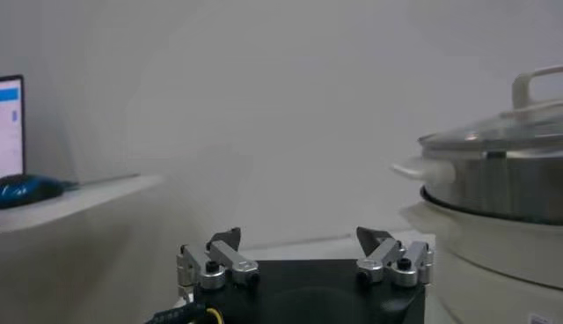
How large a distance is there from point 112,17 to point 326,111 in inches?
20.53

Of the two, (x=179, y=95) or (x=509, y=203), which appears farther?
(x=179, y=95)

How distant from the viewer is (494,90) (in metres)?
0.625

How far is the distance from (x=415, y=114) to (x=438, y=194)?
1.174ft

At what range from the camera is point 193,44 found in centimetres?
63.7

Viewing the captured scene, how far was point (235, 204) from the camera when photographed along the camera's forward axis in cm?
67.1

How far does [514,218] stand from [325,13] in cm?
53.6

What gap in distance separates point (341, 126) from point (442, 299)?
384 mm

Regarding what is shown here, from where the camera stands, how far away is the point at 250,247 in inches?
26.70

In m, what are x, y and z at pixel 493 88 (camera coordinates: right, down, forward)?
(0.458, -0.166, 0.624)

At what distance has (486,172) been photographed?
26.3cm

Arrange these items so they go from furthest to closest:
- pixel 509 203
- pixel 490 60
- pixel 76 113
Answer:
pixel 76 113, pixel 490 60, pixel 509 203

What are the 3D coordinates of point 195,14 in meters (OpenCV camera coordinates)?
(-0.194, -0.329, 0.630)

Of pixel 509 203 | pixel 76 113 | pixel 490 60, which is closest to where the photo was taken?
pixel 509 203

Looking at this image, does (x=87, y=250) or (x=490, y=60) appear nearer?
(x=490, y=60)

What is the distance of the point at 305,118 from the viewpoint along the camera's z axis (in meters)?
0.646

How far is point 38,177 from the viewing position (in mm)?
380

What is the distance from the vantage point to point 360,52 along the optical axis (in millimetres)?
626

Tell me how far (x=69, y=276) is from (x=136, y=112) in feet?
1.441

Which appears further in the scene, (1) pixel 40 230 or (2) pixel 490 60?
(1) pixel 40 230

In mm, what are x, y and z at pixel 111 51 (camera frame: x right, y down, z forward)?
(-389, -254, 644)

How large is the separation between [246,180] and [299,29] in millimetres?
351

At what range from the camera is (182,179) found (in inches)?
26.34
